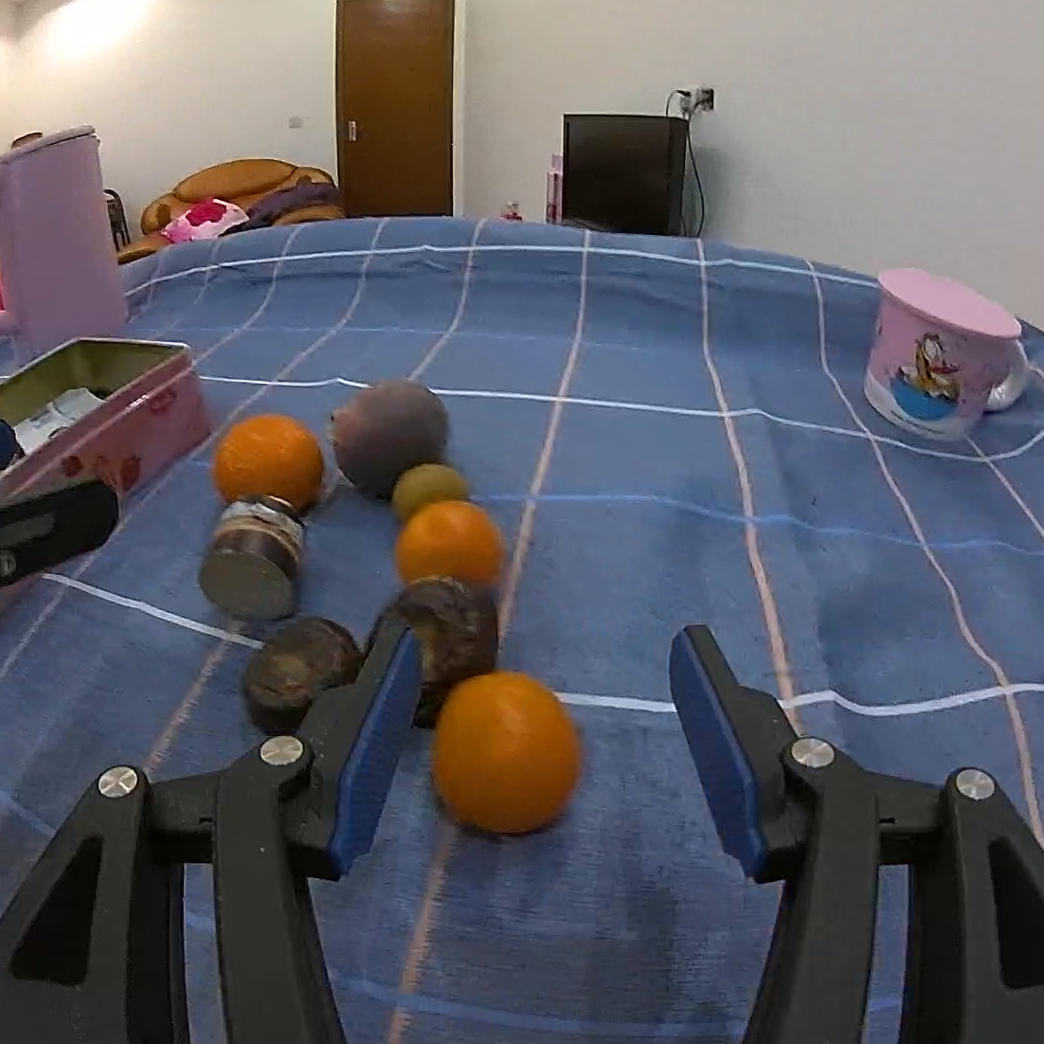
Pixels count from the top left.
* **breadth of the brown round fruit located at x=395, y=426:** 4.8 cm
* **the pink cartoon mug depth estimate:** 26.9 cm
* **distance camera to the blue checked cloth:** 33.9 cm
